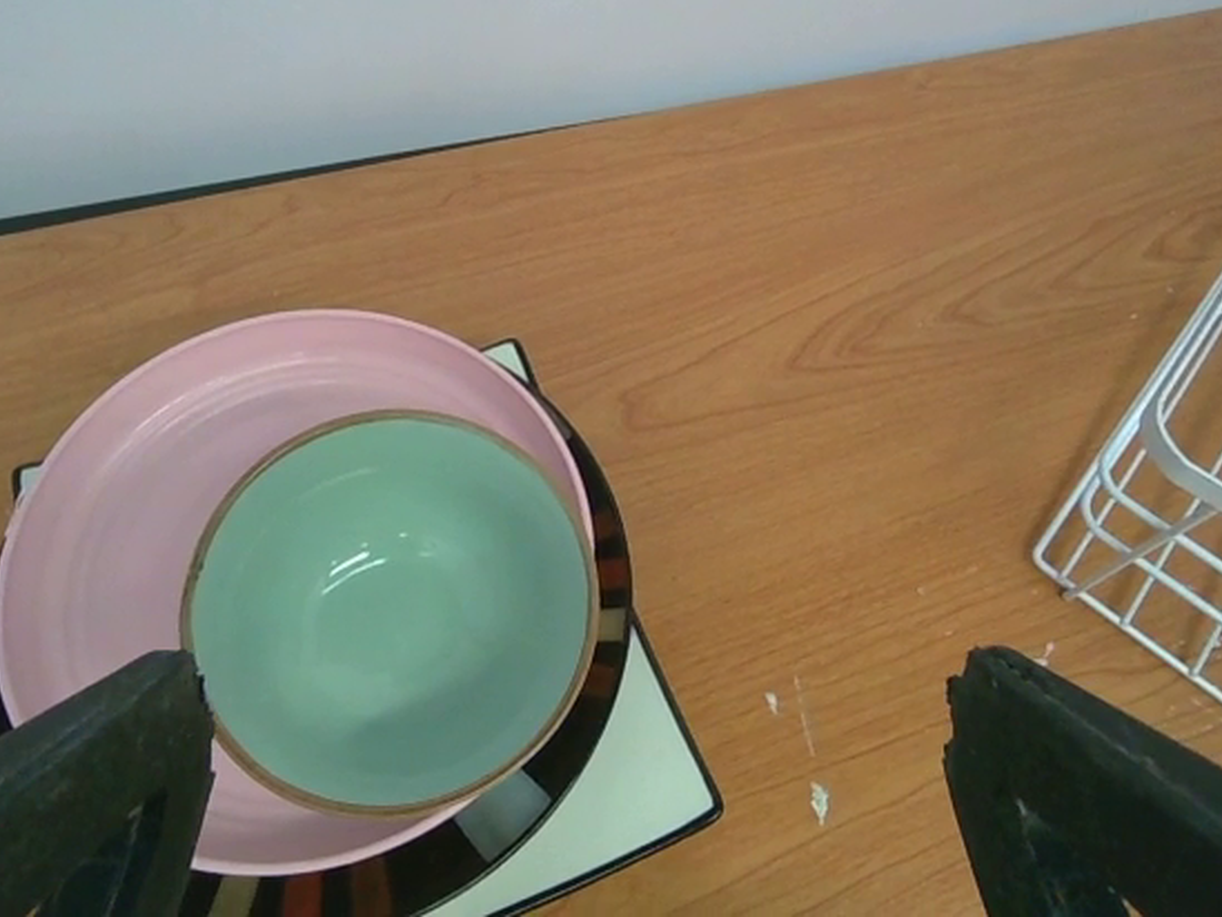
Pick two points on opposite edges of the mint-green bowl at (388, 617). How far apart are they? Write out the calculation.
True size ≈ 11.8 cm
Opposite edges: (325, 428), (462, 797)
Size in pixels = √((462 - 325)² + (797 - 428)²) = 394 px
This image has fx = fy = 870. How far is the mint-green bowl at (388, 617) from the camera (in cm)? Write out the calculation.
Depth = focal length × true size / size in pixels = 870 × 11.8 / 394 = 26.1 cm
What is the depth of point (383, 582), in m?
0.29
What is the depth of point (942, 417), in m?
0.42
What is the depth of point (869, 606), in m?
0.37
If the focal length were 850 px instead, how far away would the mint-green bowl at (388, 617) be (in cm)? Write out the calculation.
Depth = focal length × true size / size in pixels = 850 × 11.8 / 394 = 25.5 cm
